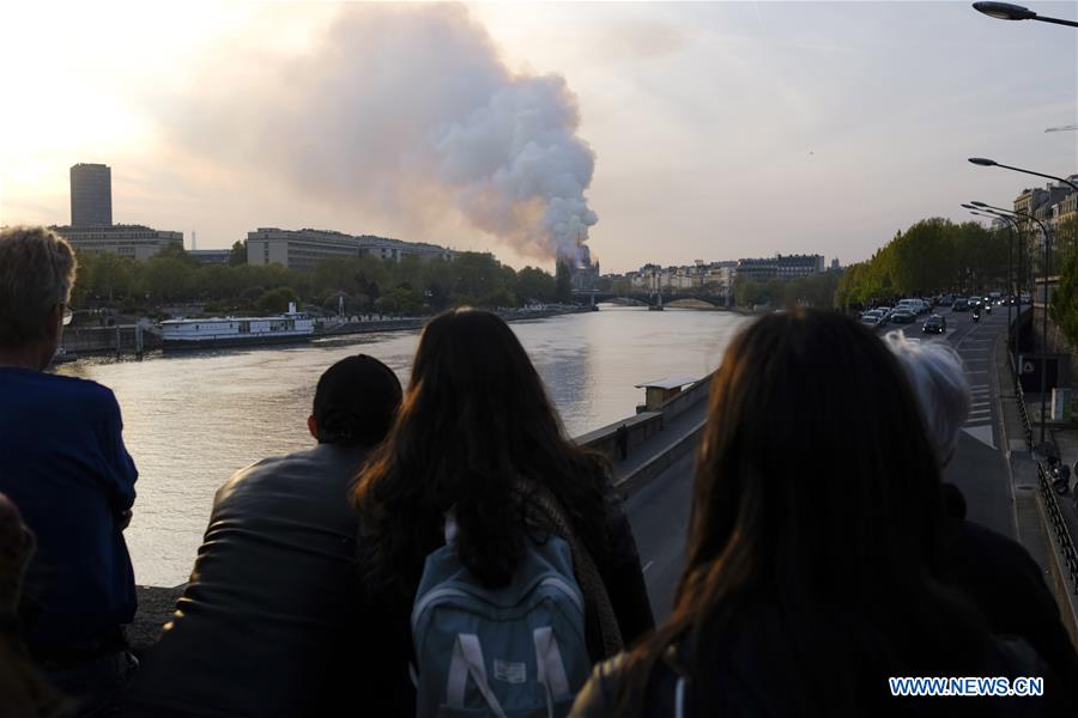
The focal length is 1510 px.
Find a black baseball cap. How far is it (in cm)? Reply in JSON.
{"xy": [356, 401], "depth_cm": 363.1}
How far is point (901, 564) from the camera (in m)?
3.387
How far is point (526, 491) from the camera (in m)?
3.539
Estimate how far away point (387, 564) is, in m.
3.550
